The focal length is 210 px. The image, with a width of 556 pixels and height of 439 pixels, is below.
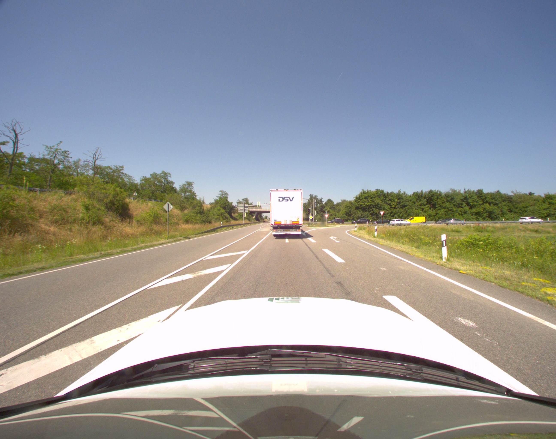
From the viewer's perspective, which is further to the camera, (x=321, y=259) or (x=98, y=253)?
(x=98, y=253)

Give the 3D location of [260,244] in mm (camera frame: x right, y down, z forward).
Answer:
(-1247, 1543, 12220)

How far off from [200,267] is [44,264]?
566 centimetres

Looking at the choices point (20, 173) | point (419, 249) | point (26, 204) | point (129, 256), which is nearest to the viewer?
point (129, 256)

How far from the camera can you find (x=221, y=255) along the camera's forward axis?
8.78m

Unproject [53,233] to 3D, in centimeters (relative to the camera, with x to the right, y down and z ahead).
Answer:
(-1451, 98, 1325)

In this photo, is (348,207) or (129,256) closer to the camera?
(129,256)

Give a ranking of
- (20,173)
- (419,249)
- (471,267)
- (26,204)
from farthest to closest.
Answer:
(20,173) > (26,204) > (419,249) > (471,267)

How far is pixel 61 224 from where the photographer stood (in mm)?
14446

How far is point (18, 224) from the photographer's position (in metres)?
12.0

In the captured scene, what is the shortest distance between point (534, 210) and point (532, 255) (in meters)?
81.5

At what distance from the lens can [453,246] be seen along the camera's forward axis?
11043 mm

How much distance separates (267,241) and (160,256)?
257 inches

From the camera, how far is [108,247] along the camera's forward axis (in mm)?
11822

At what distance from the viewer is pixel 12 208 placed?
38.6 feet

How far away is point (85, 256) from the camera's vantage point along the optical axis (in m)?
8.72

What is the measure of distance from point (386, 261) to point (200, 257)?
23.1 ft

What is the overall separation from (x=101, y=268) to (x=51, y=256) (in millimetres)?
4950

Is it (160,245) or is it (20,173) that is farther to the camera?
(20,173)

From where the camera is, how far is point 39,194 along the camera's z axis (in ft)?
52.4

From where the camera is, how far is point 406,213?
5938cm

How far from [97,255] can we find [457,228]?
171ft

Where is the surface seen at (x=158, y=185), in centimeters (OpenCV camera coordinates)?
(-4175, -1112, 7056)
